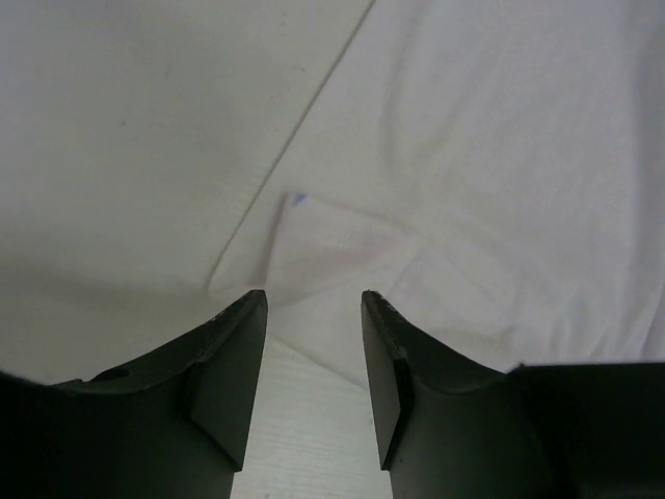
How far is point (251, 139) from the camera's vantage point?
196mm

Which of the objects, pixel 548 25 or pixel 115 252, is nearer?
pixel 115 252

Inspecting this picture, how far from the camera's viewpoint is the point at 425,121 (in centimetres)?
22.5

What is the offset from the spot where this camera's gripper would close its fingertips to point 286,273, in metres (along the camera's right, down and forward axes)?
(-0.014, -0.007, 0.053)

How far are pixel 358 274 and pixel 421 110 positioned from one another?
9.8 cm

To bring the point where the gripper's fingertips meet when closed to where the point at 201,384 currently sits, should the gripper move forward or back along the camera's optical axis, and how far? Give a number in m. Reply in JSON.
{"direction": "back", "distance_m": 0.068}

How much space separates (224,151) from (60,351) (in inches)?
4.48

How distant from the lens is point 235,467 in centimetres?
11.0

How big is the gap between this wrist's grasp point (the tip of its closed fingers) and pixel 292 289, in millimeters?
55

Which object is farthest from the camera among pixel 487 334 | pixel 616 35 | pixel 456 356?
pixel 616 35

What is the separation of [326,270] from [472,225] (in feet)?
0.306

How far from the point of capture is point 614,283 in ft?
0.902

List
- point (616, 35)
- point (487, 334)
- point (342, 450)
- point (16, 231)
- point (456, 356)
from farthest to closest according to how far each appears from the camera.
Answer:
1. point (616, 35)
2. point (487, 334)
3. point (342, 450)
4. point (16, 231)
5. point (456, 356)

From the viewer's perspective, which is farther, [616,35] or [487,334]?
[616,35]

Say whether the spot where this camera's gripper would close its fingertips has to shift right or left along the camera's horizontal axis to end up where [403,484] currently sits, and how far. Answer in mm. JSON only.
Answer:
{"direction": "right", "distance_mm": 22}

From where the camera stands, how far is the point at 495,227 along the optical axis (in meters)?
0.242

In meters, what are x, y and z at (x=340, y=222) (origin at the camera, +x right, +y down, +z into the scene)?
(0.008, -0.017, 0.211)

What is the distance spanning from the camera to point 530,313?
0.252 metres

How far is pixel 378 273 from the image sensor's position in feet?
0.716

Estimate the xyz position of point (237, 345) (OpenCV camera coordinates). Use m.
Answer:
(-0.024, 0.025, 0.112)

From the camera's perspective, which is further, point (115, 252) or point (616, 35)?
point (616, 35)

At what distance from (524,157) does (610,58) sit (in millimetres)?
102

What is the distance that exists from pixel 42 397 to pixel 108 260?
152 mm

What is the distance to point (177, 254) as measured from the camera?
0.611 feet

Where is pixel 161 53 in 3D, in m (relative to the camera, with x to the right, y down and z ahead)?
(-0.074, -0.091, 0.182)

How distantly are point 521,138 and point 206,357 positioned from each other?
23.6 cm

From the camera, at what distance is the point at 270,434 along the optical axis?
0.202 metres
